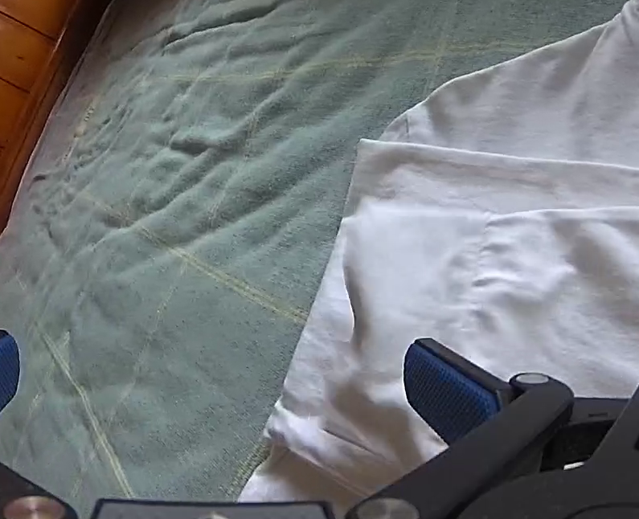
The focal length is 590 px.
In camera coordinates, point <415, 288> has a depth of 25 centimeters.
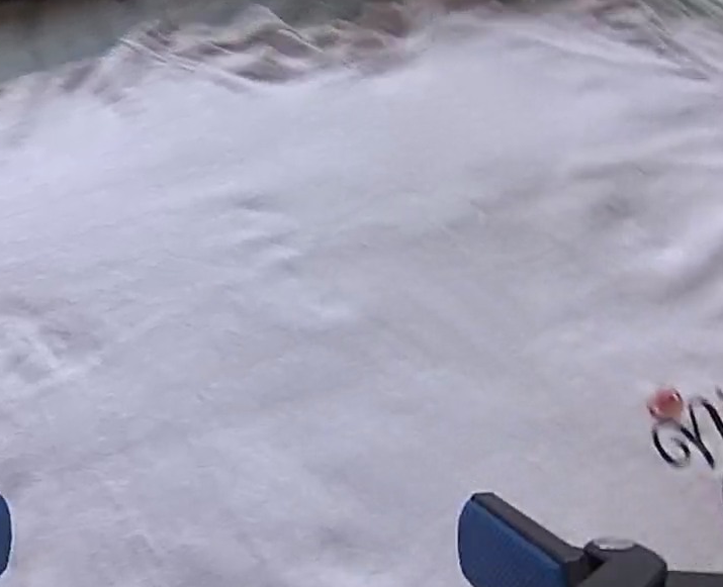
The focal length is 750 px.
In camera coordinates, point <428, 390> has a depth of 22 centimeters.
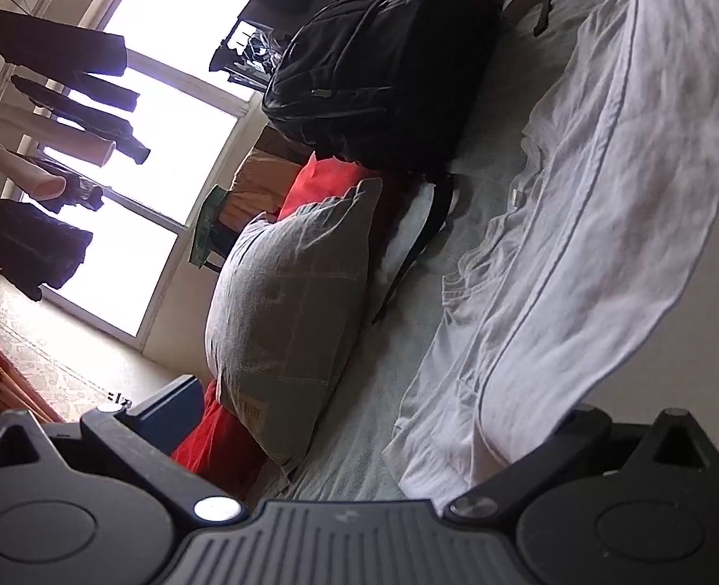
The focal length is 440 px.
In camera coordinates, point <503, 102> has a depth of 47 centimeters.
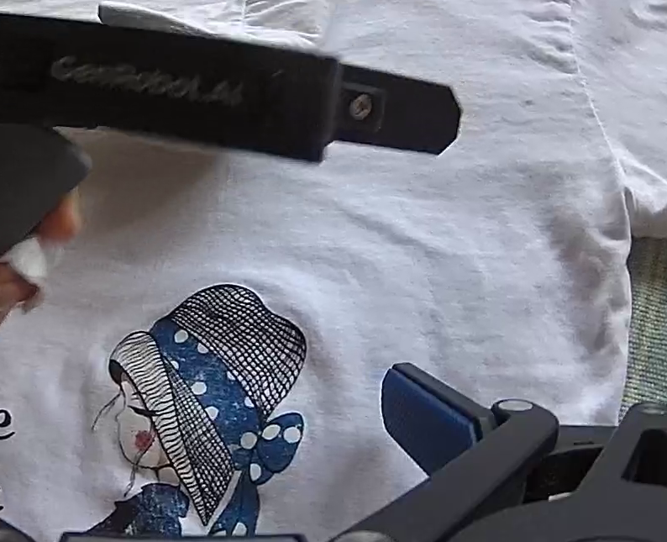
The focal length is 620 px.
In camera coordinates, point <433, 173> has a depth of 21 centimeters.
